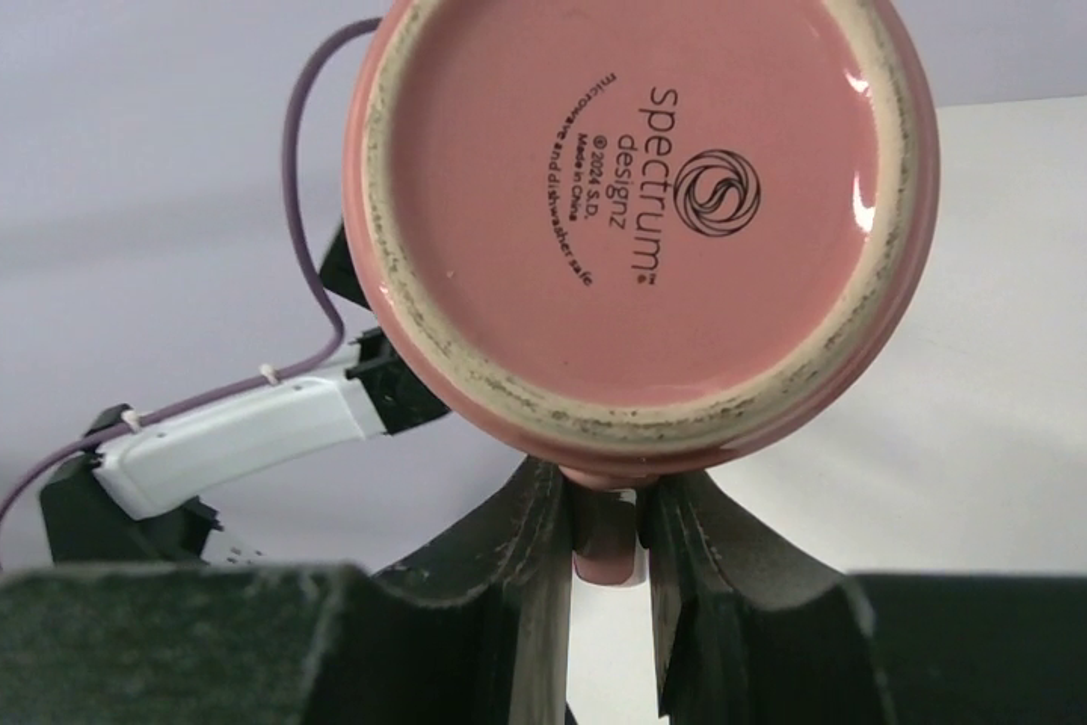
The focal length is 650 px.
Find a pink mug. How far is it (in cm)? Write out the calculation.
Pixel: (643, 166)
Opposite edges: (349, 238), (930, 238)
Span in the image = 930 - 349 = 581 px
Physical span: about 8.2 cm
Depth = focal length * physical span / span in the image = 650 * 8.2 / 581 = 9.2 cm
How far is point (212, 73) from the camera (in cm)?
62.1
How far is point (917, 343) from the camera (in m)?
0.535
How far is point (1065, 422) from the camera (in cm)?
41.9
